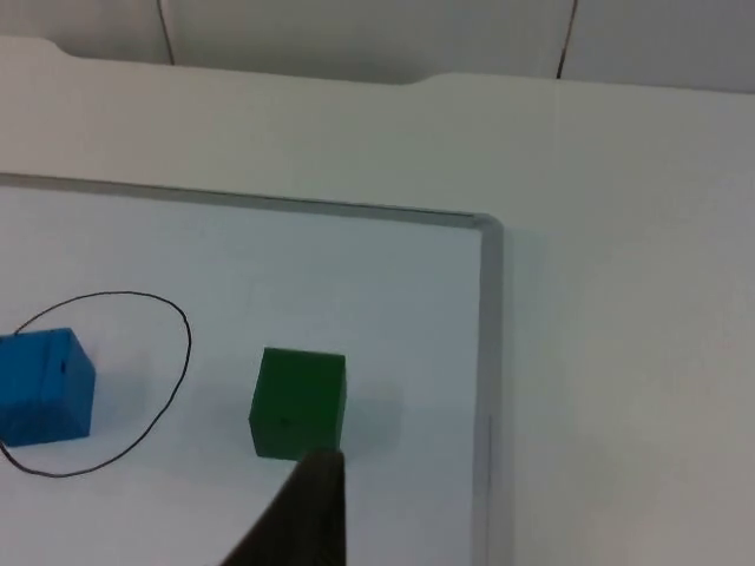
The width of the green cube at pixel (297, 402) is 5.2 centimetres.
Of the two, the circle and the green cube at pixel (297, 402), the farther is the circle.
